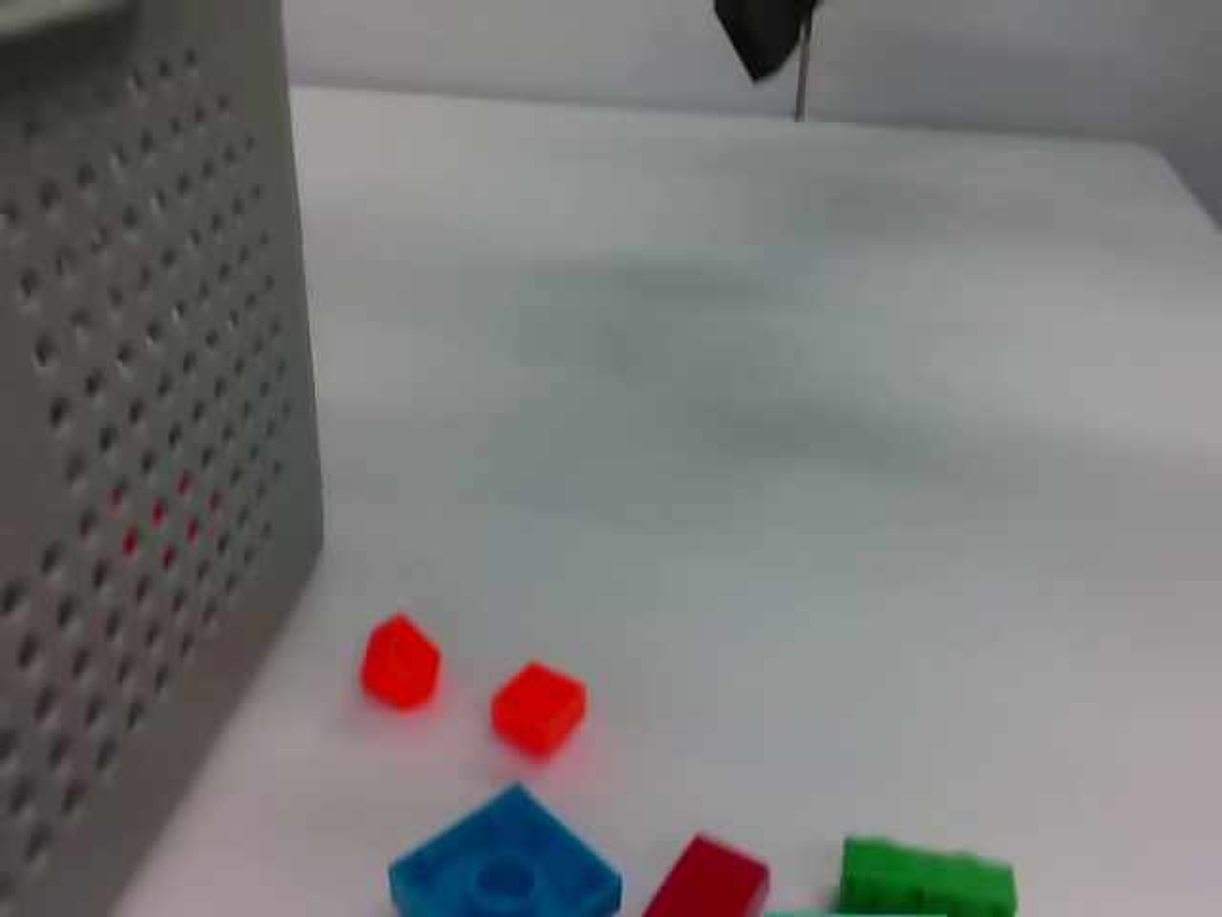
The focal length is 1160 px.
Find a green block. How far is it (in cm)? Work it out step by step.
Position in the image: (888, 877)
Endpoints: (840, 875), (1014, 886)
Apparent span = √((1014 - 840)² + (886 - 875)²) = 174 px
Real span ≈ 3.1 cm
Depth = focal length × real span / apparent span = 1160 × 3.1 / 174 = 20.7 cm
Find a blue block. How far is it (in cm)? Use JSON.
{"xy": [506, 860], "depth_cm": 22.3}
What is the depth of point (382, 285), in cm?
50.0
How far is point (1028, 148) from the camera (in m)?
0.703
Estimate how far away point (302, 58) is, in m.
0.814
